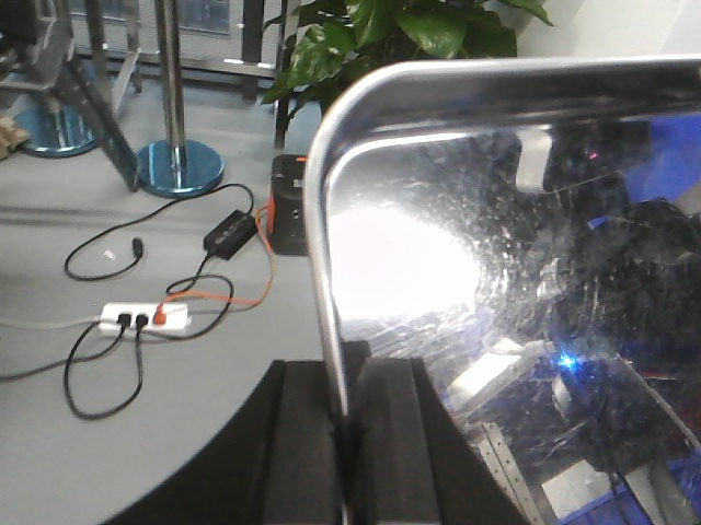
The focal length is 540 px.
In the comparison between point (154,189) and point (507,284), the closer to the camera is point (507,284).
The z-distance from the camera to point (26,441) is 1153 mm.
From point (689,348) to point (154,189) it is 1692 mm.
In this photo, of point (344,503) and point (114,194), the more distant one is point (114,194).
